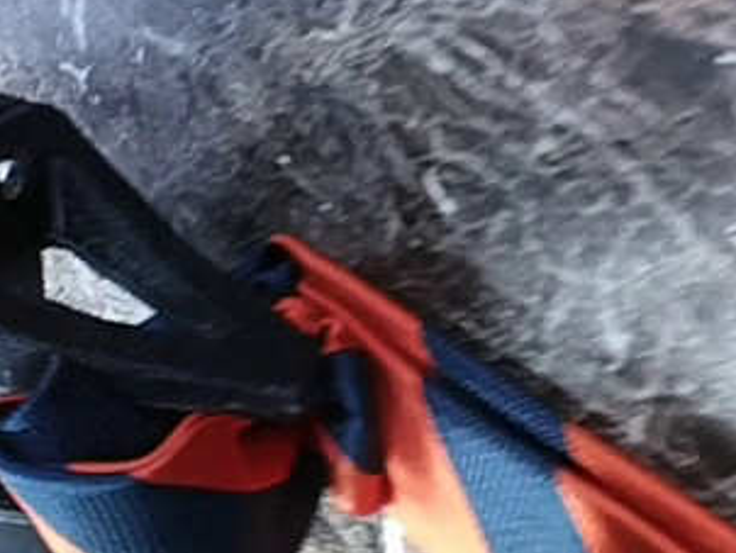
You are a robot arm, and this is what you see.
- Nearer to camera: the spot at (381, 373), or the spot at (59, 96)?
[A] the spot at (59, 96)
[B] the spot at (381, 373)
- [B]
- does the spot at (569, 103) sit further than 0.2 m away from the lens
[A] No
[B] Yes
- [A]
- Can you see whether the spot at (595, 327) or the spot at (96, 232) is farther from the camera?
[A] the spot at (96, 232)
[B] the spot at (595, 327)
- [A]
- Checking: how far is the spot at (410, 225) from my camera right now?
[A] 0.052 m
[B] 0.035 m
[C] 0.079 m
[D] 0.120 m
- [D]
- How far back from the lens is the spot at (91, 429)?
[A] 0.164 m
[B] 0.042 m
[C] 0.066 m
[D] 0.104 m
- [D]
